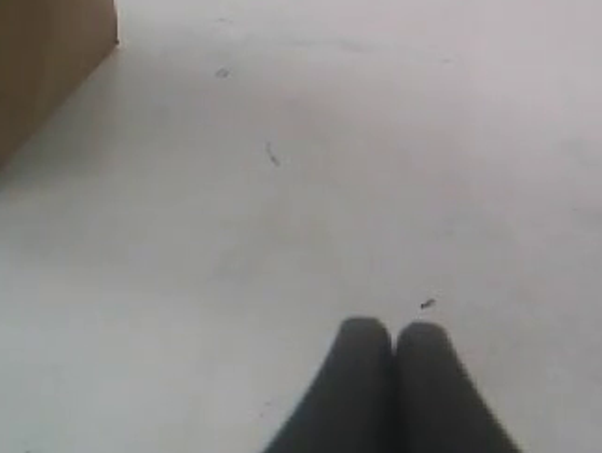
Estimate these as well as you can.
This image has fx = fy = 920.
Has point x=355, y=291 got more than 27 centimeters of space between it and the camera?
yes
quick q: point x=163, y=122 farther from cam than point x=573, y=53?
no
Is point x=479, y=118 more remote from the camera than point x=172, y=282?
yes
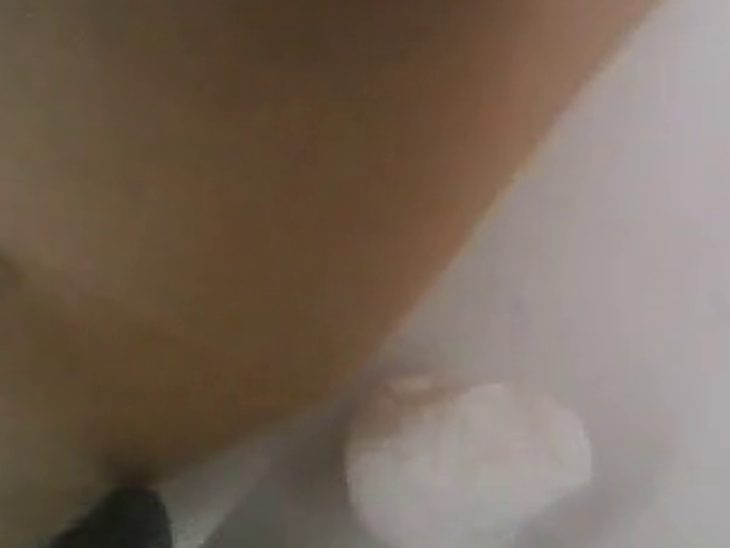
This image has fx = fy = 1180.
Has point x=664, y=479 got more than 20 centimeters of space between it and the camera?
no
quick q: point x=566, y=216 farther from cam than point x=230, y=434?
yes
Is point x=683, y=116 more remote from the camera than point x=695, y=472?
yes
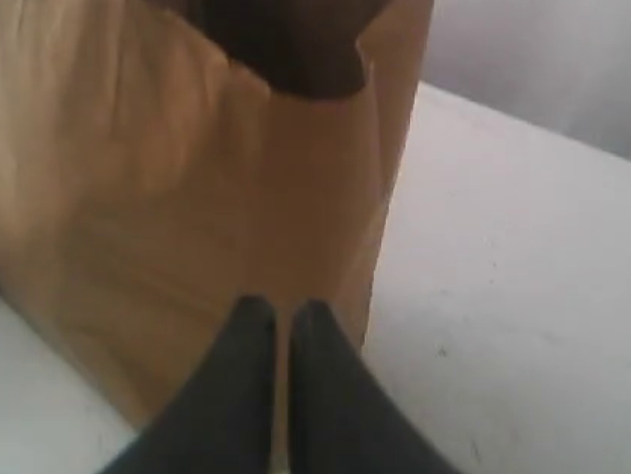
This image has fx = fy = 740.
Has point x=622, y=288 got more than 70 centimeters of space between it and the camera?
no
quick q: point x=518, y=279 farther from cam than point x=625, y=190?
no
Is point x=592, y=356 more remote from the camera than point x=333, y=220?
yes
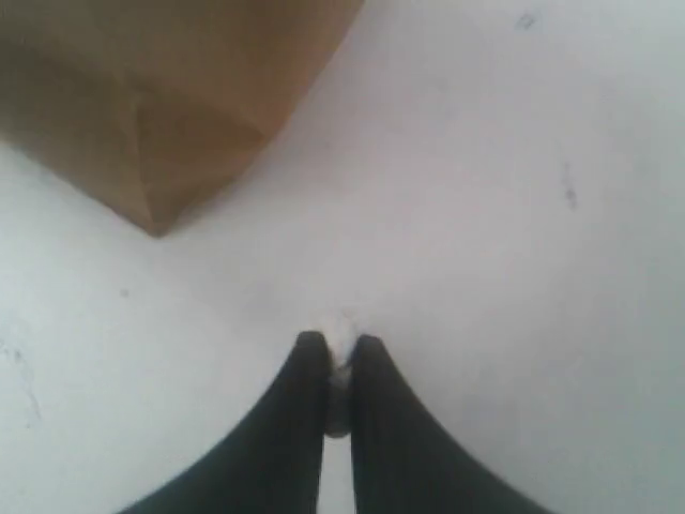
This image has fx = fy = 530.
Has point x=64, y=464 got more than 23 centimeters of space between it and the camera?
no
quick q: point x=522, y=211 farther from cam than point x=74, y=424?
yes
